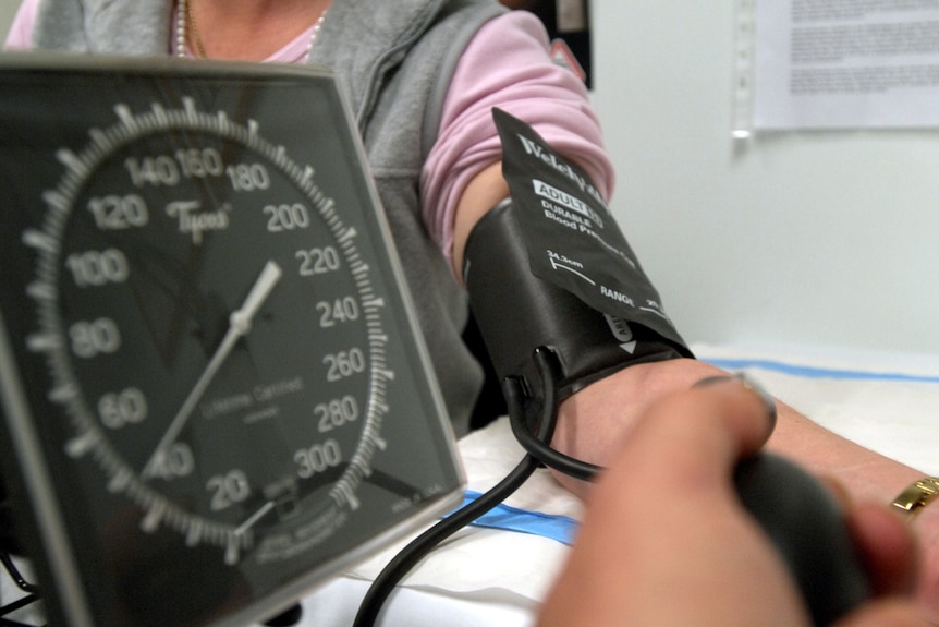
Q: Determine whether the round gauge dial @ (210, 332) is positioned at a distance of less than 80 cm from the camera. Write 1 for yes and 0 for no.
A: 1
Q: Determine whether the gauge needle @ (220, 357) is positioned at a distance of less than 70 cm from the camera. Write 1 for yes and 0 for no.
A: 1
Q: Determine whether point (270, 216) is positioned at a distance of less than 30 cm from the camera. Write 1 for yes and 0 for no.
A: 0
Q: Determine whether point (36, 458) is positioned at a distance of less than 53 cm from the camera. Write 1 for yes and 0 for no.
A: 1
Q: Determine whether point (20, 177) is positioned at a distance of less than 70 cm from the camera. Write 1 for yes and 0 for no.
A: 1
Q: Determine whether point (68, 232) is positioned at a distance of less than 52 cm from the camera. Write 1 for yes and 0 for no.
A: 1
